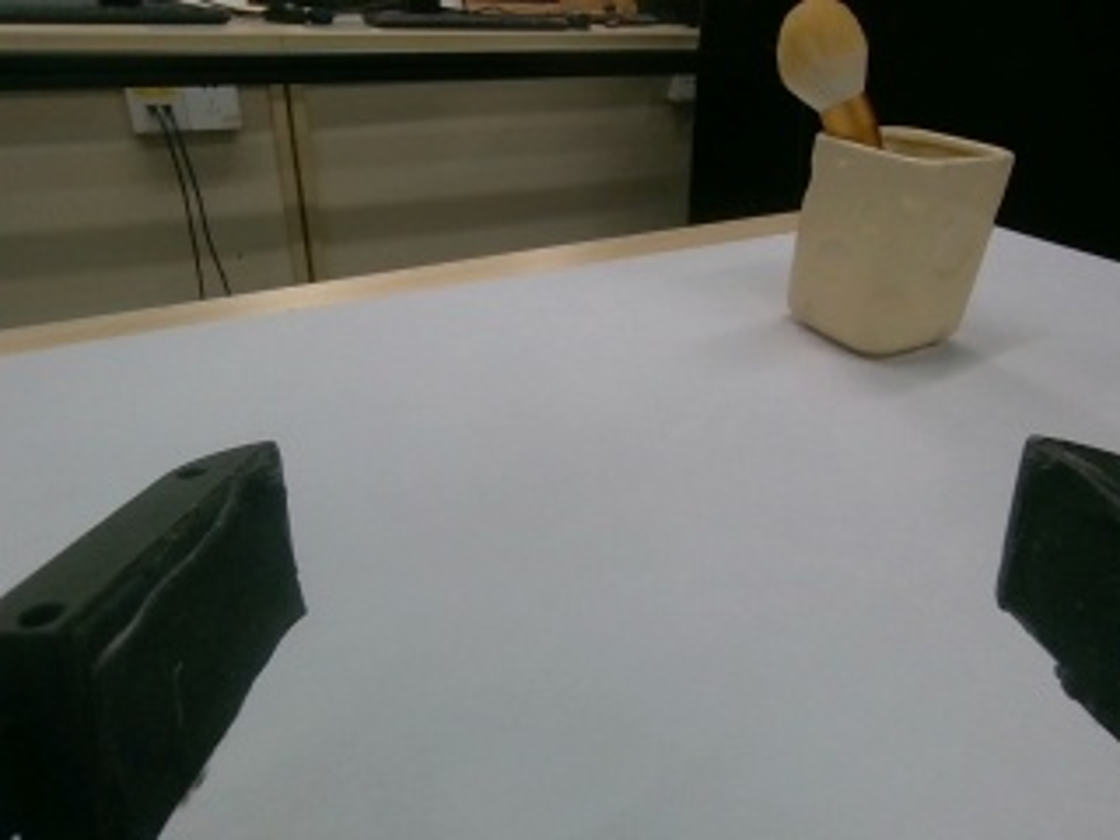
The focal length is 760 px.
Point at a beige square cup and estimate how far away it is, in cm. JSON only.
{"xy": [901, 201], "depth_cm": 37.7}
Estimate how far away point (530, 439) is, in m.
0.338
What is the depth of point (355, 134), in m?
1.475
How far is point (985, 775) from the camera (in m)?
0.202
